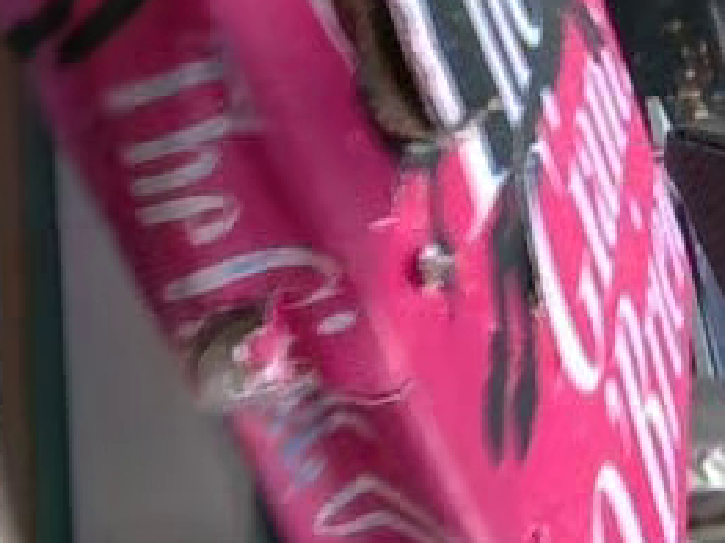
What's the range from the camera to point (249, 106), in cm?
about 8.5 centimetres
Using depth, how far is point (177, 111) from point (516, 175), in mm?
about 66 millimetres
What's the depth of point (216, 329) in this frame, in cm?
about 9.3 centimetres
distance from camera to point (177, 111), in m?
about 0.085 metres
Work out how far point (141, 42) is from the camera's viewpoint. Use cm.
about 8.3 centimetres
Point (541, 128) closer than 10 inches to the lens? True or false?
true
